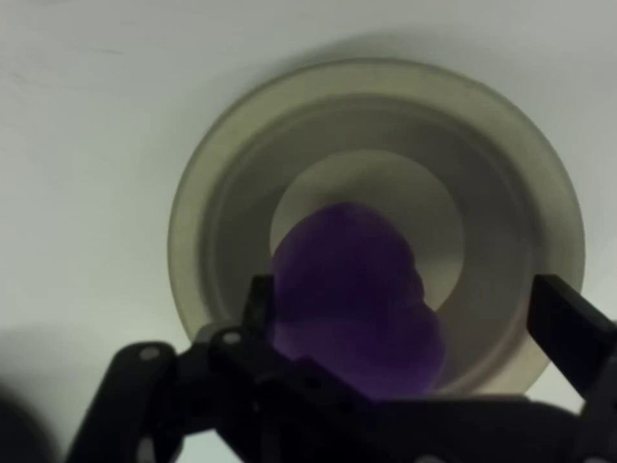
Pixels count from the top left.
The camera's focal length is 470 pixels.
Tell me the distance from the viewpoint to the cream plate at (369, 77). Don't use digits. seventeen centimetres
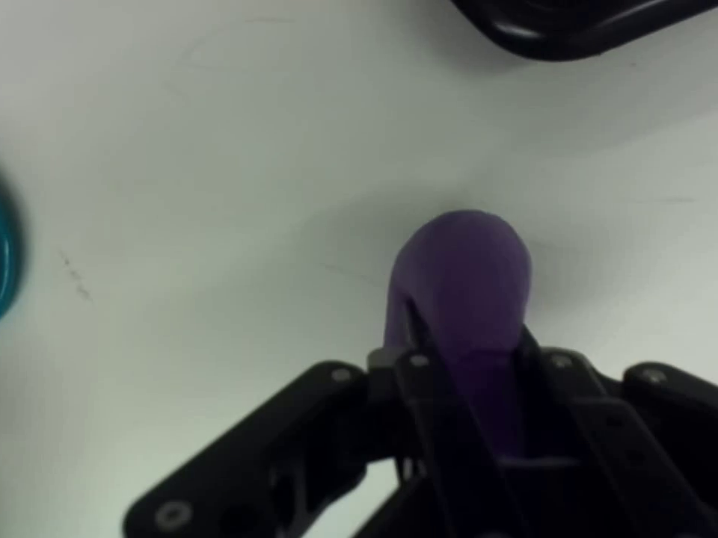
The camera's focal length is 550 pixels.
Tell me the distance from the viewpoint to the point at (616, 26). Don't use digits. seventeen centimetres
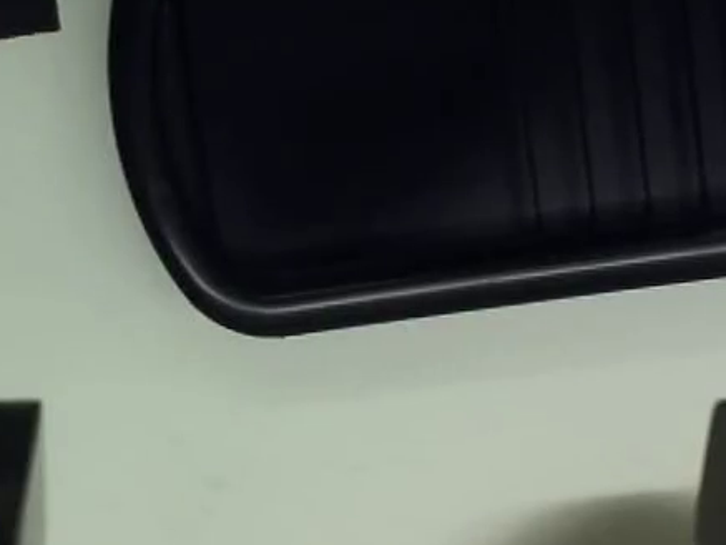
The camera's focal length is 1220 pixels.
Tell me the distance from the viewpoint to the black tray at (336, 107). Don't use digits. forty-one centimetres
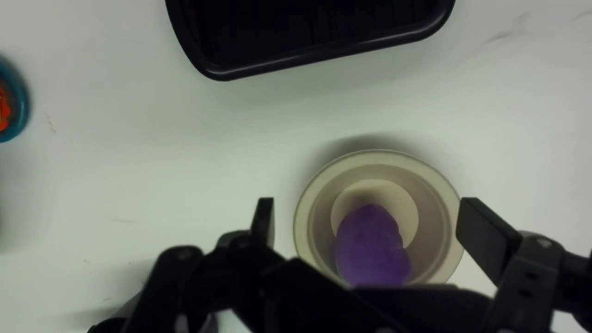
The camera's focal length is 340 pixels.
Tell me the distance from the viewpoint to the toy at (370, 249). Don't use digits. twenty-nine centimetres
